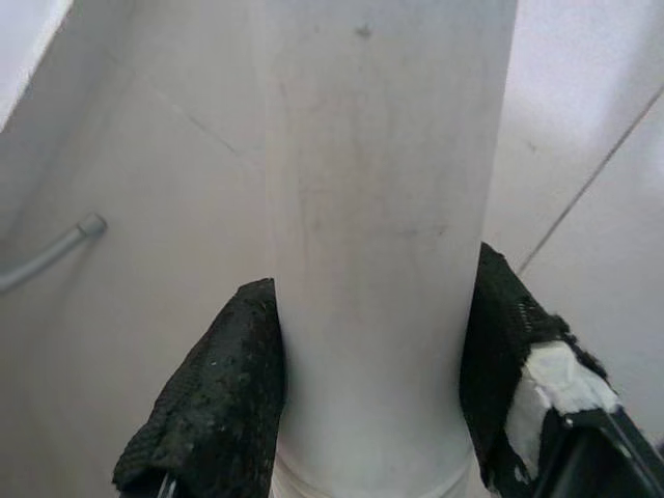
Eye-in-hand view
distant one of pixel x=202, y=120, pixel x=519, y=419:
pixel x=202, y=120
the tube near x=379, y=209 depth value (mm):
58
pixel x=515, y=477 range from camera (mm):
62
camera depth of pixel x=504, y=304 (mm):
68
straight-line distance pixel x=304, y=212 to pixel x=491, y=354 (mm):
37
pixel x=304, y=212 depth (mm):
61
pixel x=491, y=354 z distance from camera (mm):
67
